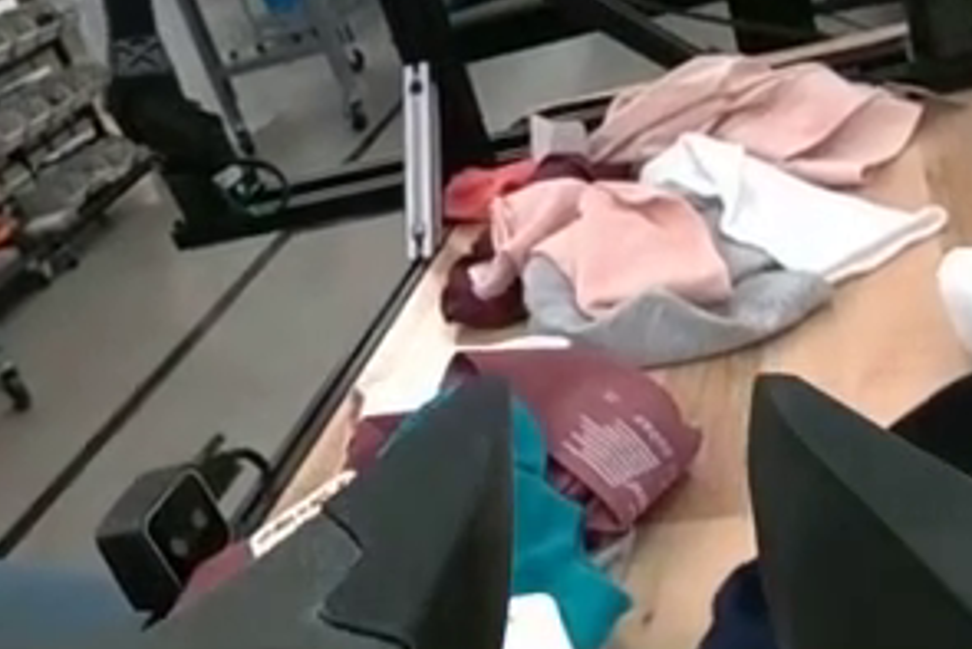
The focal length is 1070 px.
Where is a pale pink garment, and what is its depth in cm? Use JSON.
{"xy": [621, 235], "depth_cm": 56.9}
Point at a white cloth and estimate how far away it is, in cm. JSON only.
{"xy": [825, 232], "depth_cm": 56.6}
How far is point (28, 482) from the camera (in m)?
2.491
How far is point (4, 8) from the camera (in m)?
3.850
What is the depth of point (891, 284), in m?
0.519
